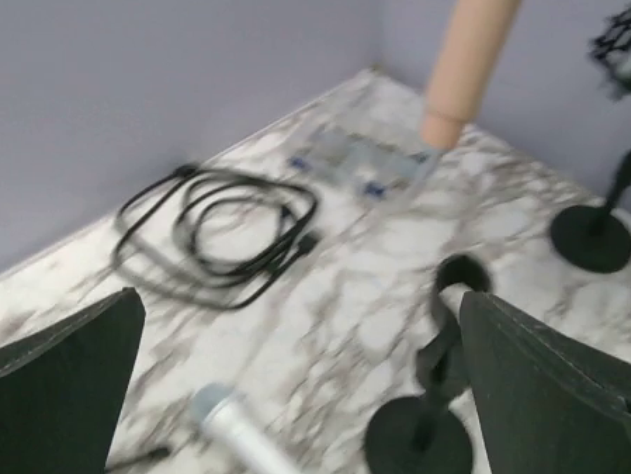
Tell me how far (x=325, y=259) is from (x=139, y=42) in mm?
343

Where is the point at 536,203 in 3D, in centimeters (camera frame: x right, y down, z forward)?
(31.1, -4.7, 76.6)

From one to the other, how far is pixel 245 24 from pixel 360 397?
1.664 ft

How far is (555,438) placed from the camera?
0.089 m

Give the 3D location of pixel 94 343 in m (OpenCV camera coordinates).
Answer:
(-0.048, 0.023, 0.119)

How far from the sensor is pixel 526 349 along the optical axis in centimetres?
10.1

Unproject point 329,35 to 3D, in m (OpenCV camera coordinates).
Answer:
(0.023, -0.320, 0.876)

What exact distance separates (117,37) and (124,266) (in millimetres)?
274

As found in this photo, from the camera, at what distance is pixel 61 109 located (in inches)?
24.85

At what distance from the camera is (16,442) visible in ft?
0.293

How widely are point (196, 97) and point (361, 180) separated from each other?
25.8 centimetres

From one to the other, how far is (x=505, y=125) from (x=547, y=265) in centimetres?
28.6

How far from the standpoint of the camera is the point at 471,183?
79.3 centimetres

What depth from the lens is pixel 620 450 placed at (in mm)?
70

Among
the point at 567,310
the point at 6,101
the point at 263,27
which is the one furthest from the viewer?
the point at 263,27

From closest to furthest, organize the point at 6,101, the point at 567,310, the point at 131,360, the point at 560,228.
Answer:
the point at 131,360
the point at 6,101
the point at 567,310
the point at 560,228

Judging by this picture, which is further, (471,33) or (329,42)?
(329,42)

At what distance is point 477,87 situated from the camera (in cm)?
29.6

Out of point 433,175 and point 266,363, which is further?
point 433,175

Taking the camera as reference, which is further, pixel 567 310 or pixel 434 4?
pixel 434 4

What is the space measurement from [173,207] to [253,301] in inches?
7.81

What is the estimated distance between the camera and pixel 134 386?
0.594 meters

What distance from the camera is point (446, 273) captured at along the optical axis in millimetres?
393
